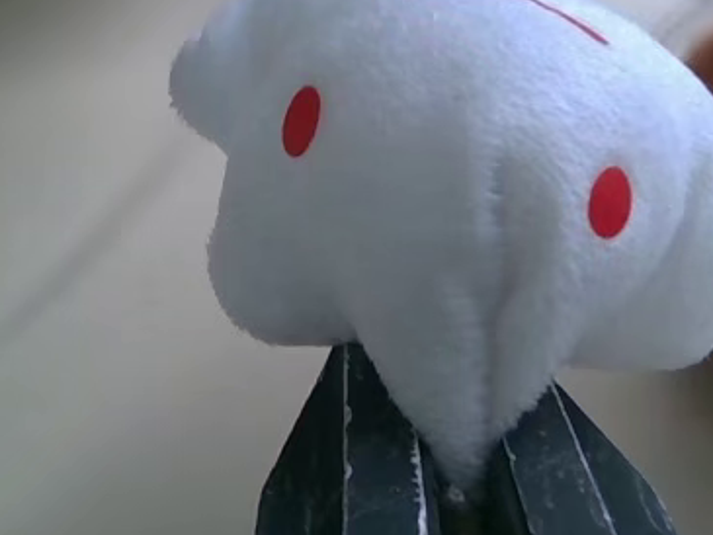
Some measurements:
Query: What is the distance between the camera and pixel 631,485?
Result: roughly 6.4 centimeters
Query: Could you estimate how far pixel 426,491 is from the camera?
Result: roughly 6.1 centimeters
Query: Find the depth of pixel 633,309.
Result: roughly 7.5 centimeters
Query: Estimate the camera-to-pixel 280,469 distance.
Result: roughly 6.6 centimeters
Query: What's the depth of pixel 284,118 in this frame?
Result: roughly 8.0 centimeters
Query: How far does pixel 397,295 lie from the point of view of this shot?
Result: roughly 6.9 centimeters
